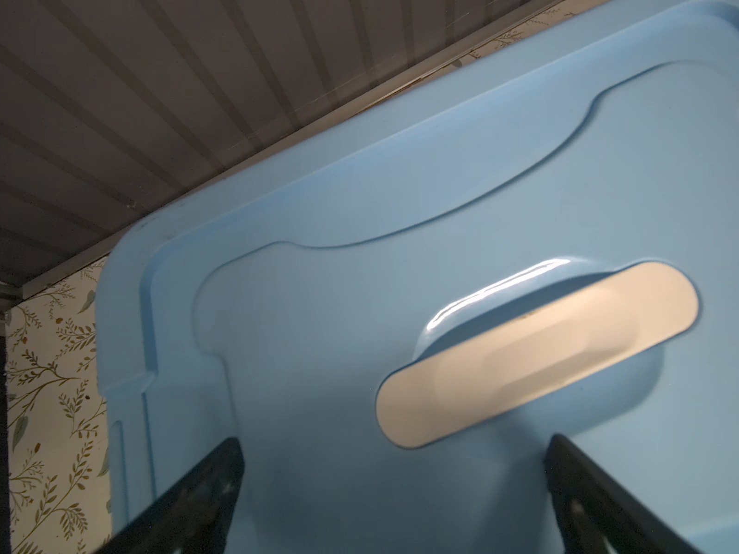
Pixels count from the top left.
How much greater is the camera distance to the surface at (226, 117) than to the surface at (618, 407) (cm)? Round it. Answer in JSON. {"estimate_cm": 28}
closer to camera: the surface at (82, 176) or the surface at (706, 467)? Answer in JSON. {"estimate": "surface at (706, 467)"}
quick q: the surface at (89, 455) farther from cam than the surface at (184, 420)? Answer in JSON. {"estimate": true}
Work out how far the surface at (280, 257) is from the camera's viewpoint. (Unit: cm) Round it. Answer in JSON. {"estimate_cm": 14}
